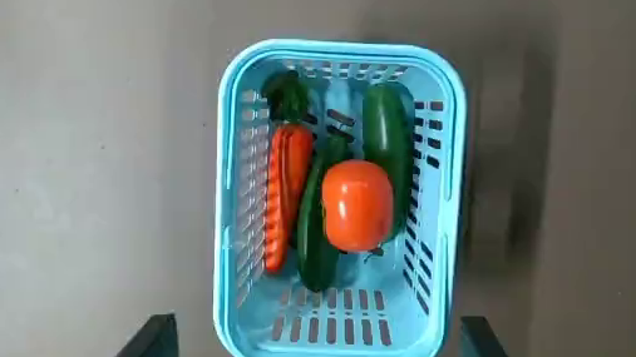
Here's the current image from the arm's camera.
> Am I to the right of the tomato, meaning I should slide left?
A) Yes B) No
B
> Does the carrot appear on the right-hand side relative to the gripper?
A) No B) Yes
A
> Quick check: fingertips to the dark green cucumber, along the approach axis, how far?
A) 143.5 centimetres B) 288.9 centimetres C) 71.3 centimetres D) 35.4 centimetres
D
